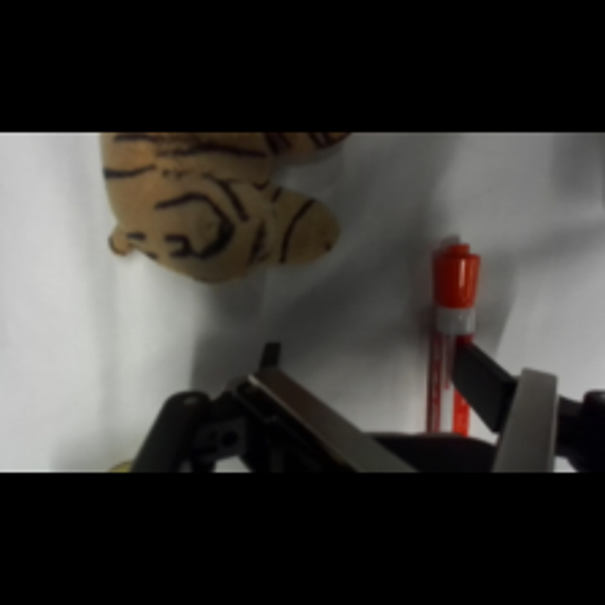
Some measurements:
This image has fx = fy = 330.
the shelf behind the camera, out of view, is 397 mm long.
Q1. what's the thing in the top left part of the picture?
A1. a striped stuffed animal

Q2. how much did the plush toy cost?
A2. can't tell the price from a photo.

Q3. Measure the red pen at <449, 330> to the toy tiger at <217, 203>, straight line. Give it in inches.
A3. 5.0

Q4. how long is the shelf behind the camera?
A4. it's 397 mm long.

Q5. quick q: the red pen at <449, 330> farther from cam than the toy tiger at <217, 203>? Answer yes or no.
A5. Yes.

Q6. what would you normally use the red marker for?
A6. it's normally used for writing or drawing.

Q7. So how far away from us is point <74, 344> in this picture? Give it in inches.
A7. 6.3

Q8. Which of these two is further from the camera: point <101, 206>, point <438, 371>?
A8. point <438, 371>

